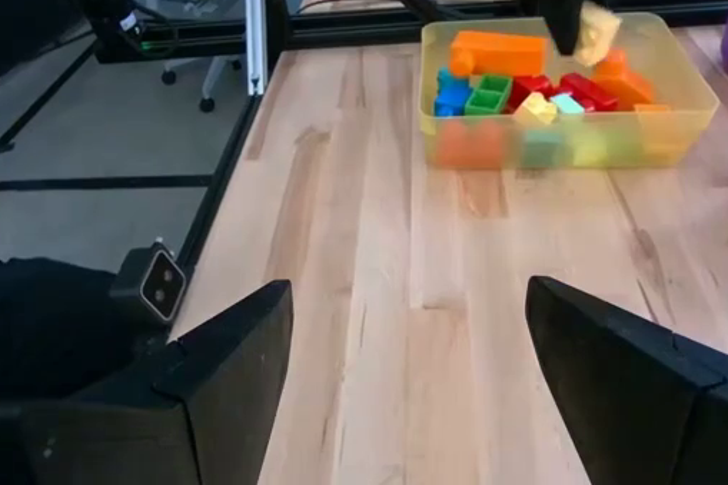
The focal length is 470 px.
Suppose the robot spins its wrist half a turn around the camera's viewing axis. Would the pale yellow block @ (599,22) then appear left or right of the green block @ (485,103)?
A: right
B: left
B
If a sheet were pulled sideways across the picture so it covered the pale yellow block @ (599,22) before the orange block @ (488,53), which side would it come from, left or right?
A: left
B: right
B
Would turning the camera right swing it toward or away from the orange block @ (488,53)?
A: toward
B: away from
A
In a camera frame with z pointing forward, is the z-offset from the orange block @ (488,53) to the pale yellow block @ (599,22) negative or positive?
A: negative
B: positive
A
